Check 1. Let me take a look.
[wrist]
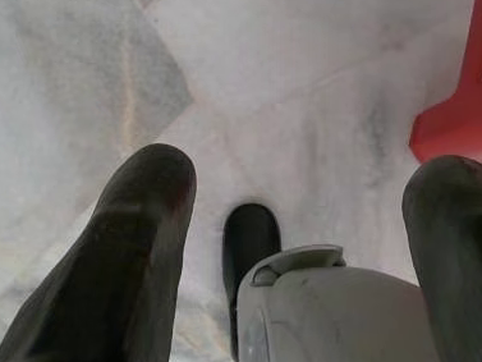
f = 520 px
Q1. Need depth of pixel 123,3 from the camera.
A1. Around 0.646 metres.

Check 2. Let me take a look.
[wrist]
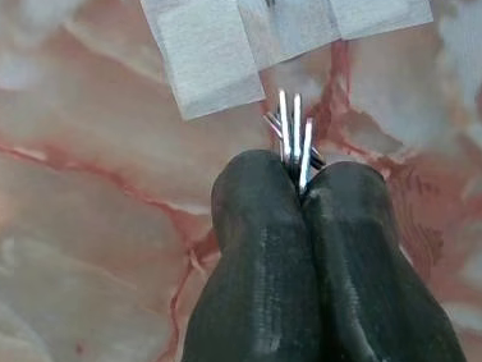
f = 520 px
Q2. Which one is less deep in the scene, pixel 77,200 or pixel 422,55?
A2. Pixel 422,55.

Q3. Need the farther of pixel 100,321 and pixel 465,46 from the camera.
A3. Pixel 100,321.

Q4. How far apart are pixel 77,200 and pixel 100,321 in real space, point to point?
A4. Around 0.061 metres.

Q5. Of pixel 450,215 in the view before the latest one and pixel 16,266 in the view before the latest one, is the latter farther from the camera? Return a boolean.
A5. True

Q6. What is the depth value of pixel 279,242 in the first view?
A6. Around 0.626 metres.

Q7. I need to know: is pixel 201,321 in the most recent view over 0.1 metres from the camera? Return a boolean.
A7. False

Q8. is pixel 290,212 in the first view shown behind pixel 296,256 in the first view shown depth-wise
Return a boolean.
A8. True

